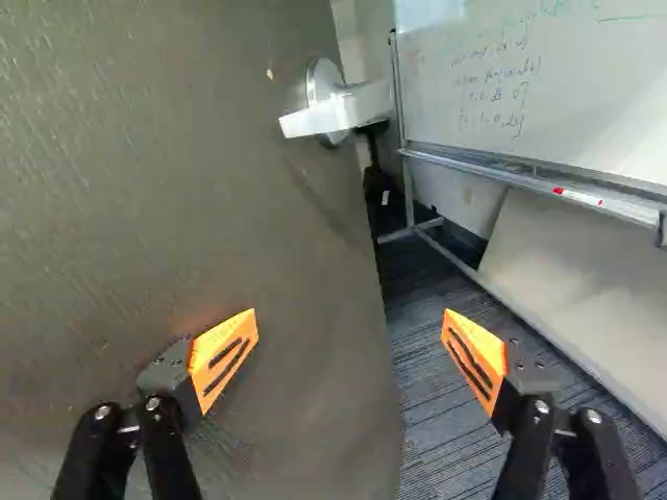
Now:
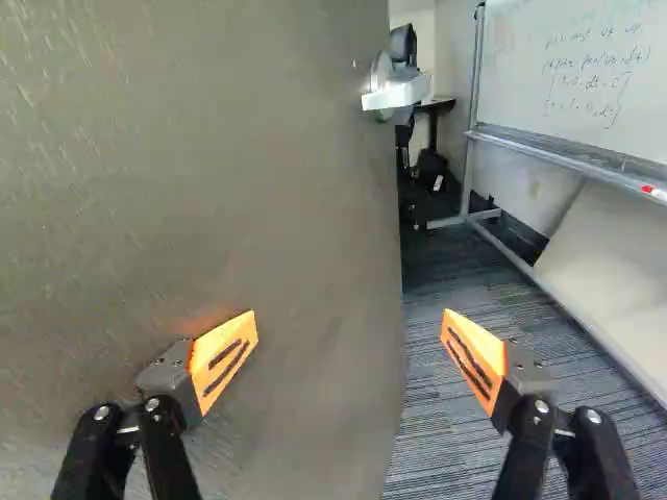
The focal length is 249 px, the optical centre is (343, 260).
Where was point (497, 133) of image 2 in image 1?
[425, 149]
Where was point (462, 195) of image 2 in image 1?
[406, 208]
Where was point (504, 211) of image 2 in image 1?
[447, 219]
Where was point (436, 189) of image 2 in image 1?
[384, 203]
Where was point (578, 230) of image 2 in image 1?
[510, 232]
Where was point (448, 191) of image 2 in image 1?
[394, 205]
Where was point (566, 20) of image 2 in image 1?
[465, 39]
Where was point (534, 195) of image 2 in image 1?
[468, 201]
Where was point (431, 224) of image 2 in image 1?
[384, 239]
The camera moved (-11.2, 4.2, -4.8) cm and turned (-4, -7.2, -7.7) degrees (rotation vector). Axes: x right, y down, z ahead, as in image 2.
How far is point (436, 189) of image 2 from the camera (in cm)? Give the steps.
In image 1: (384, 203)
Lens distortion: small
With the camera's turn undone = (384, 203) rotated by (4, 7.2, 7.7) degrees = (427, 191)
Parallax in x = 427 - 436 = -9 px, too small to triangulate
Depth by eye: about 236.9 cm
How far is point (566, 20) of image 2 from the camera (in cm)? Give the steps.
In image 1: (465, 39)
Lens distortion: too large to triangulate
Depth by eye: about 78.1 cm
